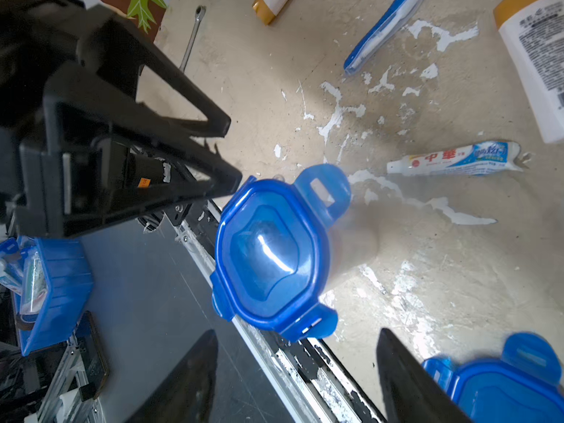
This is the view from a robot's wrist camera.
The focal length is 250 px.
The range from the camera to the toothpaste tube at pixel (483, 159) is 21 cm.
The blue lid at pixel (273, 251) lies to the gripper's left.
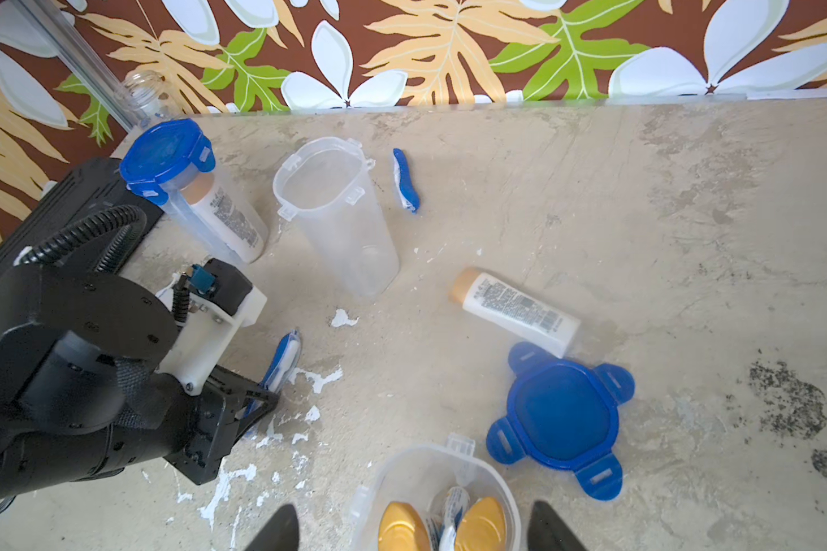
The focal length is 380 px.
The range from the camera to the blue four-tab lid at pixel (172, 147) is 37 cm.
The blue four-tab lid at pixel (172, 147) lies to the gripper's left.
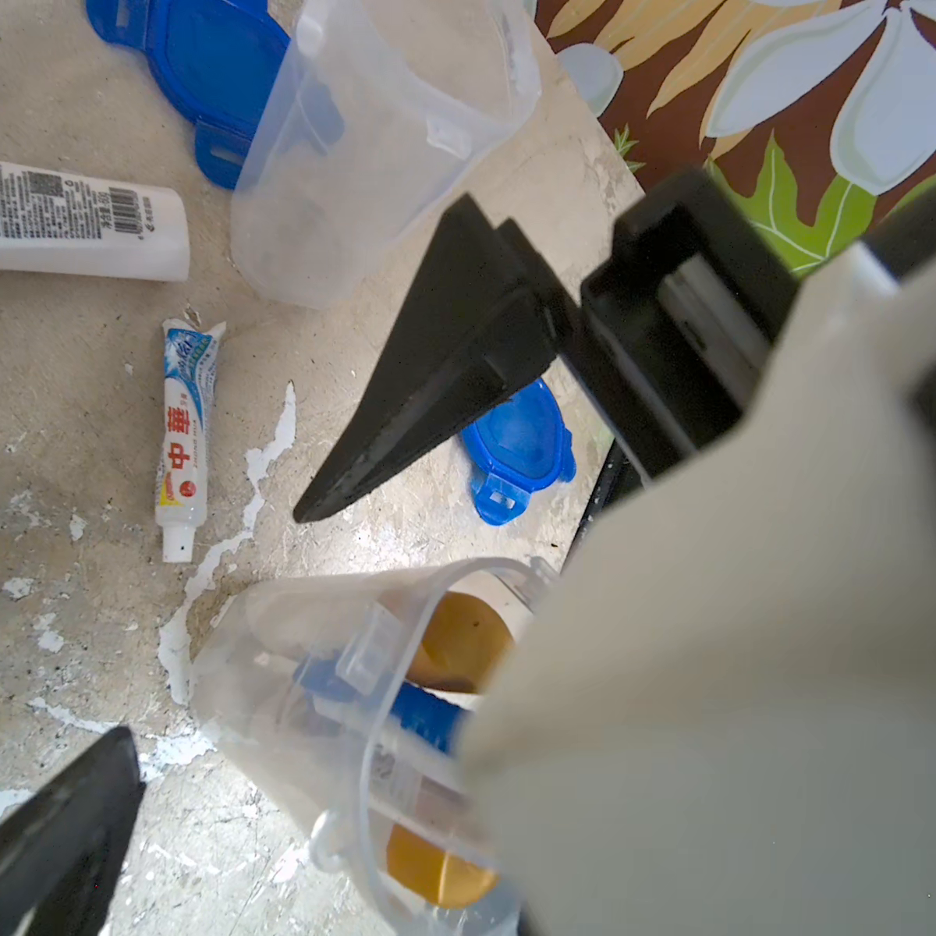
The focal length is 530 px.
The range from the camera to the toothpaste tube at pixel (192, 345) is 22 cm.
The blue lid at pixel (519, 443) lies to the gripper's right.
